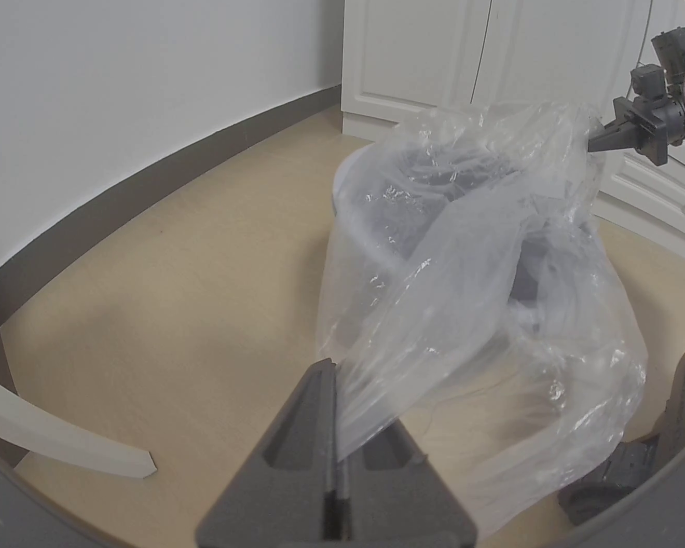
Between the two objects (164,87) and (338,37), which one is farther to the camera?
(338,37)

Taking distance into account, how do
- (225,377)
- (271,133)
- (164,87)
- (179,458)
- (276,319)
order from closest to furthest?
1. (179,458)
2. (225,377)
3. (276,319)
4. (164,87)
5. (271,133)

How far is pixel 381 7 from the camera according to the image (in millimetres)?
495

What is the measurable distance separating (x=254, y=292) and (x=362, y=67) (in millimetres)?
702

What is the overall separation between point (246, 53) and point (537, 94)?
0.794m

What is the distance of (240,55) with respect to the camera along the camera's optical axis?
0.551m

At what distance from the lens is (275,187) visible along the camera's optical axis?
61.6cm

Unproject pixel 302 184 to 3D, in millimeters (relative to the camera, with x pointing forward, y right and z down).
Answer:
(632, -98, -219)

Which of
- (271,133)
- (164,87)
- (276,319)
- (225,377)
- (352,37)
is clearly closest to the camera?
(225,377)

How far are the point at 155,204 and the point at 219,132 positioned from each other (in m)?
0.265

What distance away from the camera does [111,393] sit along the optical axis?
11.41 inches

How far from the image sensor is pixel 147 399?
0.972ft

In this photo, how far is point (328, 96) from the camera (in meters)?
1.008

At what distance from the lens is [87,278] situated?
39.9 cm

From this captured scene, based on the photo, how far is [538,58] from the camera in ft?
1.404

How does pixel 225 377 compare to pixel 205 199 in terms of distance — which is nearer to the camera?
pixel 225 377

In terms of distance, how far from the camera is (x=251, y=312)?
15.71 inches

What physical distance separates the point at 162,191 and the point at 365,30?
0.703 meters

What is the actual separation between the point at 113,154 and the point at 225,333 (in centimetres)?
44.6

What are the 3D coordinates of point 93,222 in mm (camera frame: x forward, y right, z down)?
(428, -524, -86)

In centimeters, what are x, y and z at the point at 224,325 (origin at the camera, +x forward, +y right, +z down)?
(38.1, -17.3, 7.9)

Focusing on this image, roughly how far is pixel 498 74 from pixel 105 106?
35.45 inches

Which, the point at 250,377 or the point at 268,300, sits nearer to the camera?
the point at 250,377
